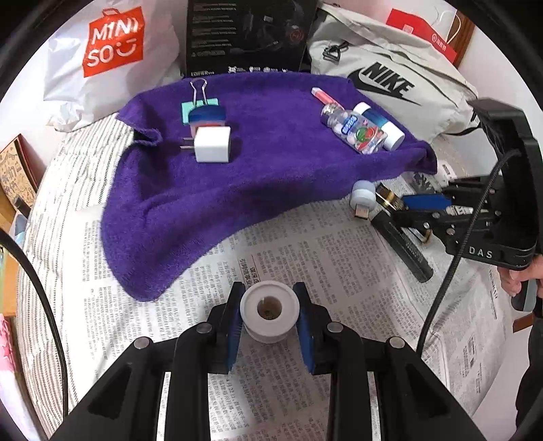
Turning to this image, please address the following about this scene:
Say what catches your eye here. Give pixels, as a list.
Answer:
- white tape roll [270,314]

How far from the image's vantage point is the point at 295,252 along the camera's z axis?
0.492 ft

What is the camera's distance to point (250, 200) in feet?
0.435

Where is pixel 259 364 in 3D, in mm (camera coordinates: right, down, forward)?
(-6, 77, 107)

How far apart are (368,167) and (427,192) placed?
0.132m

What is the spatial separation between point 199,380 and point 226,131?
172mm

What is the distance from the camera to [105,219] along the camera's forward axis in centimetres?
9.5

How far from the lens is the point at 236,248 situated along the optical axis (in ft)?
0.474

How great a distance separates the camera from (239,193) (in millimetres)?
124

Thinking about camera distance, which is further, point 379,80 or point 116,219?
point 379,80

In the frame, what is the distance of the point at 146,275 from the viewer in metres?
0.110

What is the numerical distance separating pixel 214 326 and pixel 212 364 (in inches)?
0.74

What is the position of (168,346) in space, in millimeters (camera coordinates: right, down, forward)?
(-41, 45, 70)

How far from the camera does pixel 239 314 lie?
94mm

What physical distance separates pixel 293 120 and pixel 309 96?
0.329 ft

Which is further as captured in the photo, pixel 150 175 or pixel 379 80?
pixel 379 80

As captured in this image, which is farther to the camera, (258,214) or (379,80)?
(379,80)

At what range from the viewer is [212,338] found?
0.074 m
